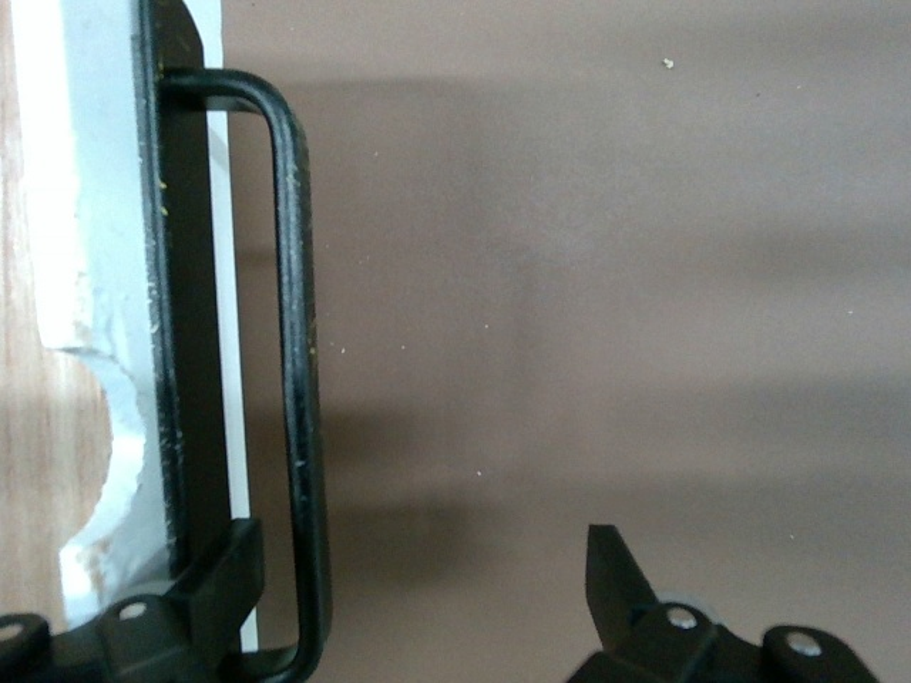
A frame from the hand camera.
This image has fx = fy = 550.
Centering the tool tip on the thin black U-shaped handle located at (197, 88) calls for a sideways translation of 56 mm left.
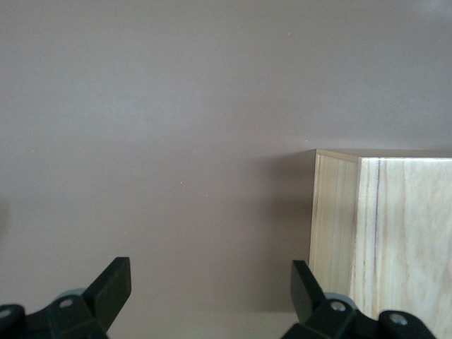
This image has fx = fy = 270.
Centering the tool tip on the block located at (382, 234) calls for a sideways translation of 257 mm right.
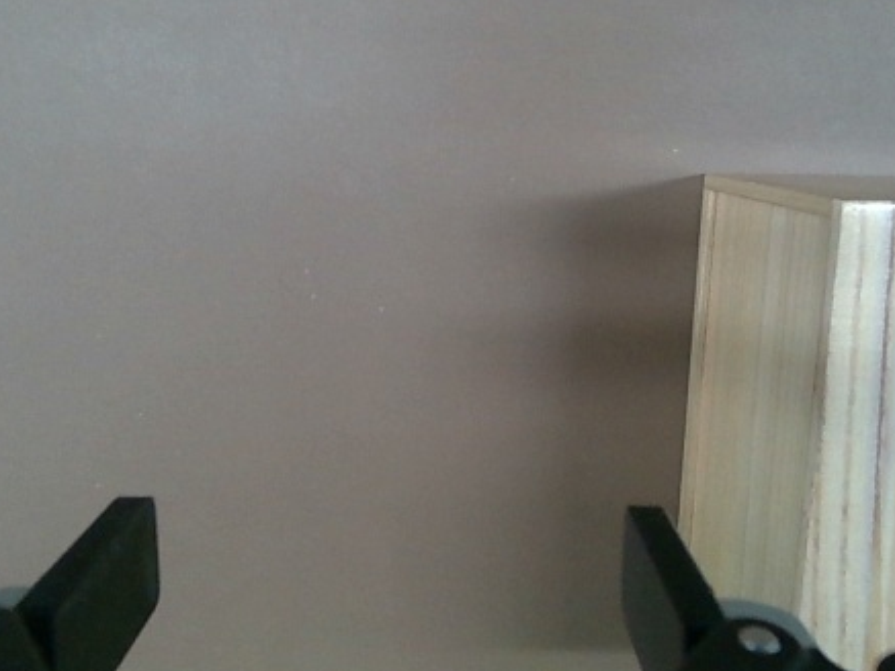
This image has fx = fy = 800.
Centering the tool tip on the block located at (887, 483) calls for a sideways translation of 255 mm right.
